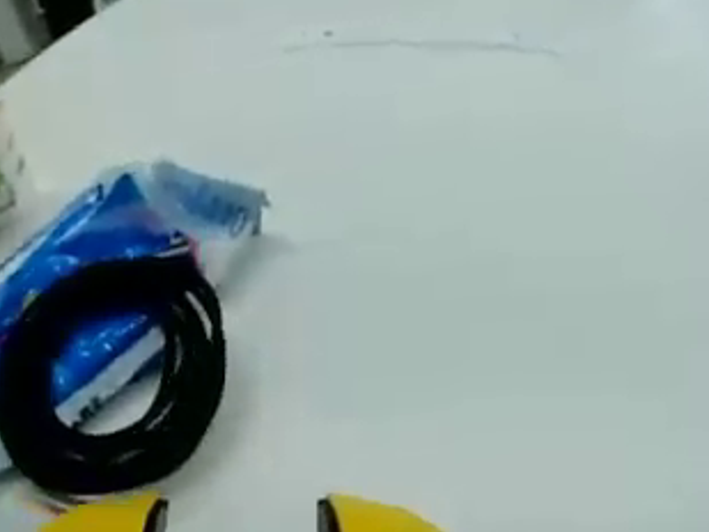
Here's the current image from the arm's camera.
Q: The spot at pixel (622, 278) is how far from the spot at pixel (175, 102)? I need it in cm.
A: 37.8 centimeters
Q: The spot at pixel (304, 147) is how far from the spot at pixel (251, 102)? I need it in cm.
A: 9.4 centimeters
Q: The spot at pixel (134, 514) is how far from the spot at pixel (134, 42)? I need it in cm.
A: 64.6 centimeters
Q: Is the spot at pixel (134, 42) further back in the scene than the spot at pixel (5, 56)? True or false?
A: false
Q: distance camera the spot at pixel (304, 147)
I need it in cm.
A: 32.3 centimeters
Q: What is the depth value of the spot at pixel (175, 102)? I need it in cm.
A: 40.0 centimeters
